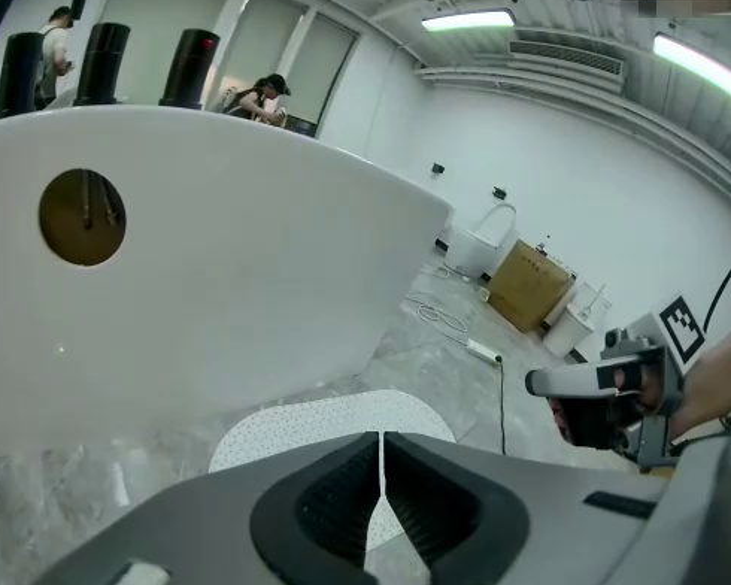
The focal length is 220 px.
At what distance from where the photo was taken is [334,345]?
0.532m

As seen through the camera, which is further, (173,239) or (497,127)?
(497,127)

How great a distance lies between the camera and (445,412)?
693mm

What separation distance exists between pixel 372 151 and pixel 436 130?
42.62 inches

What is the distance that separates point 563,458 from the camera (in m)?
0.634

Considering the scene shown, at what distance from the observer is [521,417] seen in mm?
797

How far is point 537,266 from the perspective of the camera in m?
1.644

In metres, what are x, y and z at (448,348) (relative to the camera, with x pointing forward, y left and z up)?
(1.054, -0.412, -0.274)

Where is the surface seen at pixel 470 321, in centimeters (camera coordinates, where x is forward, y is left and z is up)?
(145.0, -72.2, -18.9)

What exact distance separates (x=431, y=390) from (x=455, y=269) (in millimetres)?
1944

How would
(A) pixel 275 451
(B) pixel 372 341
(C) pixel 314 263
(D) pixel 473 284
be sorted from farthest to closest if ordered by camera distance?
1. (D) pixel 473 284
2. (B) pixel 372 341
3. (A) pixel 275 451
4. (C) pixel 314 263

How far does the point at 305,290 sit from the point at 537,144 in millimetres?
3334

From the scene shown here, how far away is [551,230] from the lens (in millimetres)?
2098

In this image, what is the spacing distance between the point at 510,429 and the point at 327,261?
95.2 cm

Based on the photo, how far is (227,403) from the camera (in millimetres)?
427

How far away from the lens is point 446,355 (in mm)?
993

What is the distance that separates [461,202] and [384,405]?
3.114 meters

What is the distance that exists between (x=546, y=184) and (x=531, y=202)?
0.923ft

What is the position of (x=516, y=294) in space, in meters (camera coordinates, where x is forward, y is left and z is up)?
(1.780, -1.341, 0.009)

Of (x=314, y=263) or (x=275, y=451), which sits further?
(x=275, y=451)

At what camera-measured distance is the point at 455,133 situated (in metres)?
2.945

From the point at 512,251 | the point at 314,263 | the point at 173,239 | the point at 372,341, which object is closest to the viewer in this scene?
the point at 173,239
